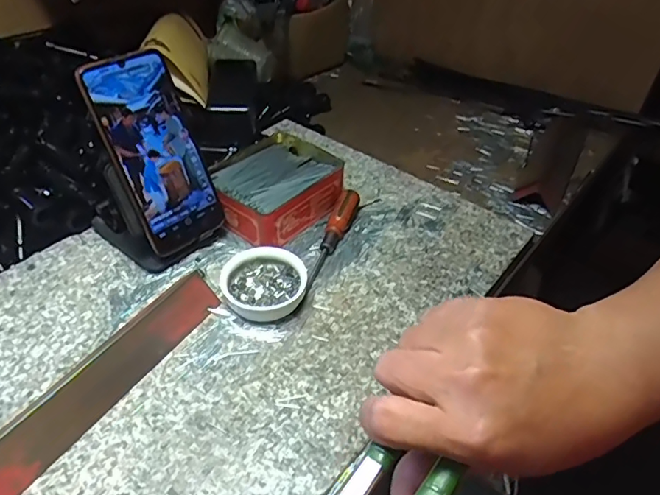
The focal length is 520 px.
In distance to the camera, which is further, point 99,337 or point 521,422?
point 99,337

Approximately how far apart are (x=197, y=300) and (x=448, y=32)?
0.697 metres

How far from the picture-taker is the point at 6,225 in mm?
510

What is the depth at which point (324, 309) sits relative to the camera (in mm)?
455

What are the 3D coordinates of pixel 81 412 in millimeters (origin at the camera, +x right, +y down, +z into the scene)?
(-175, 116, 364)

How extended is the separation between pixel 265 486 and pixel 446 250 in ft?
0.927

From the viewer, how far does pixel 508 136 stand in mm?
739

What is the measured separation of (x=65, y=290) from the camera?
0.464 m

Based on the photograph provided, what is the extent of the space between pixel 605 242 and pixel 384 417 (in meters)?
0.792

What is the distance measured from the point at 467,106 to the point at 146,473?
2.286 ft

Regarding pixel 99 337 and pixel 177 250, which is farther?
pixel 177 250

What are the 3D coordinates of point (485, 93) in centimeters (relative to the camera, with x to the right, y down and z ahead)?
(24.7, -24.6, 82.4)

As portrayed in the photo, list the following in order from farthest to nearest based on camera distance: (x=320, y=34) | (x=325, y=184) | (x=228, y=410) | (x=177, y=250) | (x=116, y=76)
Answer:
(x=320, y=34), (x=325, y=184), (x=177, y=250), (x=116, y=76), (x=228, y=410)

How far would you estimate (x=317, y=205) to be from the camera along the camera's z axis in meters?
0.526

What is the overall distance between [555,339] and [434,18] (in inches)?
31.84

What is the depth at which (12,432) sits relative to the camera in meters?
0.334

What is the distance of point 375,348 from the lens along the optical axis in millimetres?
423

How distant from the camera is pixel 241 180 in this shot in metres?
0.536

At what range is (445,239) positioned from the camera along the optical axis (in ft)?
1.733

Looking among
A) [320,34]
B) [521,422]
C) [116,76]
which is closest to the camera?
[521,422]

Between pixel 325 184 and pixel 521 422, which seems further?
pixel 325 184

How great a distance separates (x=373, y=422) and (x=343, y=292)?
250 mm

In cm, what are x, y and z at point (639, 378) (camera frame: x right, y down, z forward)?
(13.7, 5.8, 22.9)
